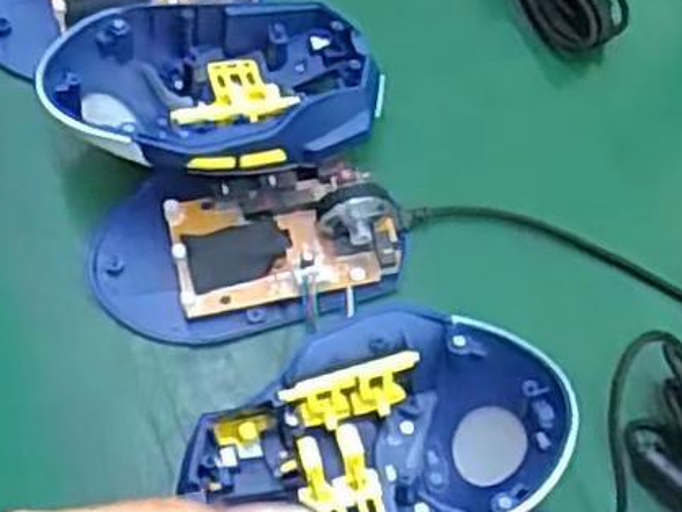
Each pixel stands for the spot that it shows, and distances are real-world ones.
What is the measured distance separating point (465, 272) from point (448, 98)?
0.127 metres

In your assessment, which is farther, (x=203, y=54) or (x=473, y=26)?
(x=473, y=26)

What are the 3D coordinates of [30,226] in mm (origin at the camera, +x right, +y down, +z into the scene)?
(-118, -11, 385)

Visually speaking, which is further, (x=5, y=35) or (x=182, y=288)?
(x=5, y=35)

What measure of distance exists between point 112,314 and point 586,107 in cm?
25.5

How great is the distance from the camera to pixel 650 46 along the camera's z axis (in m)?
0.467

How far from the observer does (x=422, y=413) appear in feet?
1.106

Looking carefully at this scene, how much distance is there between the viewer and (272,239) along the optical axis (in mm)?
367

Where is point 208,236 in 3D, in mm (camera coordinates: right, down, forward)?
(-47, -7, 364)

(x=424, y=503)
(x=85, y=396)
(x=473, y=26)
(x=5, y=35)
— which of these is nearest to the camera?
(x=424, y=503)

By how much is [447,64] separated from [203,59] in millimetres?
125

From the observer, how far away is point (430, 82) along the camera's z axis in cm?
47.4

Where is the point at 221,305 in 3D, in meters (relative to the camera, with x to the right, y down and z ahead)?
(-0.042, 0.017, 0.356)

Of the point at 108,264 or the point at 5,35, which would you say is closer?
the point at 108,264

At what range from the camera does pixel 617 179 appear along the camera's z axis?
0.503m

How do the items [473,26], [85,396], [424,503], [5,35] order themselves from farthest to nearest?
[473,26] → [5,35] → [85,396] → [424,503]

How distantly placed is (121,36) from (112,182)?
0.177 feet

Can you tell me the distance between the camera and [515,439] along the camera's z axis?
0.335m

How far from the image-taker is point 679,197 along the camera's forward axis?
492 millimetres

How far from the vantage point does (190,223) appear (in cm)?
36.5

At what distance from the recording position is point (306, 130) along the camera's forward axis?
14.25 inches

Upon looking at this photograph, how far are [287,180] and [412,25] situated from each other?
0.384 ft

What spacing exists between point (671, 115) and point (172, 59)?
23.7 centimetres
